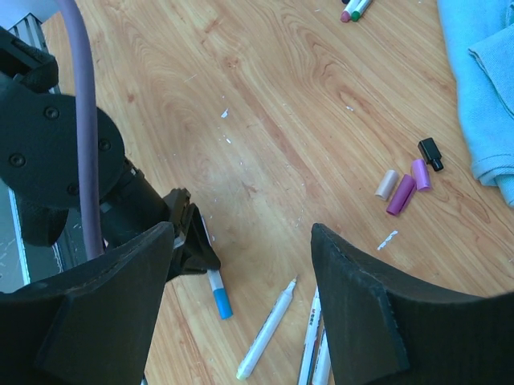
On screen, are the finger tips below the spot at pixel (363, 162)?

yes

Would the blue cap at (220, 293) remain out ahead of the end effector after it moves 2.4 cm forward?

yes

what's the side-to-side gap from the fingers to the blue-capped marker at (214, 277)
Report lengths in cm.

left by 3.7 cm

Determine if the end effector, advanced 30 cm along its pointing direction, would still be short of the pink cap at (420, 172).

no

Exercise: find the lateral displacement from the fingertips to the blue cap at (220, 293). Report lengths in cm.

left by 3.0 cm

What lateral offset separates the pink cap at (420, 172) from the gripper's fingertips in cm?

right by 16.9 cm

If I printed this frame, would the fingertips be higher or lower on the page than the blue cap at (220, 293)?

higher

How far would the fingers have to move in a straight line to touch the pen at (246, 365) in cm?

21.2 cm

